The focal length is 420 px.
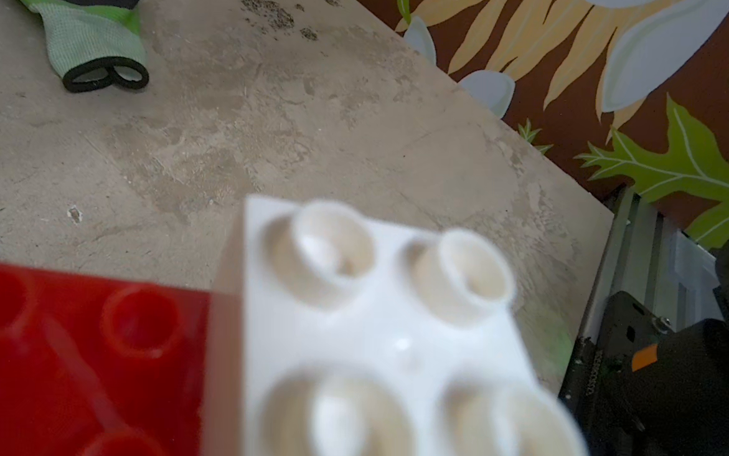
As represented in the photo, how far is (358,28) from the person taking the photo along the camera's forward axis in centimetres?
48.1

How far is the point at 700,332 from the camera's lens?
0.872ft

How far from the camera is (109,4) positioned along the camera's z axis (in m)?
0.26

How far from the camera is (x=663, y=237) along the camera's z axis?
0.51 m

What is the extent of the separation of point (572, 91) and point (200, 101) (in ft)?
1.42

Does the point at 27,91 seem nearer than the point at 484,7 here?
Yes

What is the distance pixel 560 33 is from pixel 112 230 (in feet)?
1.66

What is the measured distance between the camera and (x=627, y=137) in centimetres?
52.8

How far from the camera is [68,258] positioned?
175 mm

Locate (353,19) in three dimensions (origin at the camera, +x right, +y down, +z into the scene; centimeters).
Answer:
(-1.6, -22.1, 49.2)

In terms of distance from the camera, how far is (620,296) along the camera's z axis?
36.8cm

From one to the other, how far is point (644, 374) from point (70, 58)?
38.5 centimetres

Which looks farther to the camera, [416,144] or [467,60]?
[467,60]

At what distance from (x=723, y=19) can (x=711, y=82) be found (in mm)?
52

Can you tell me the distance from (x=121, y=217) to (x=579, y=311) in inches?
13.03

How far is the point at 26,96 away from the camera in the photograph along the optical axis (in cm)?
21.5

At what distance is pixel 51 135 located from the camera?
0.684 feet

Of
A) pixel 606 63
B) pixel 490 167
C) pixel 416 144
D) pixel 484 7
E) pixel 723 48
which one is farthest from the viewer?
pixel 484 7

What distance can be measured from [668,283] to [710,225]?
0.13 meters

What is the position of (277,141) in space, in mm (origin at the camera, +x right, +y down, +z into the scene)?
(-65, -58, 300)

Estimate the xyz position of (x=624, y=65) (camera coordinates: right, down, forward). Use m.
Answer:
(0.263, -0.157, 0.502)

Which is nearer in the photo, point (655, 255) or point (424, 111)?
point (424, 111)

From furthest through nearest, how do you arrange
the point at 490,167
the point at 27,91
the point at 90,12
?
1. the point at 490,167
2. the point at 90,12
3. the point at 27,91
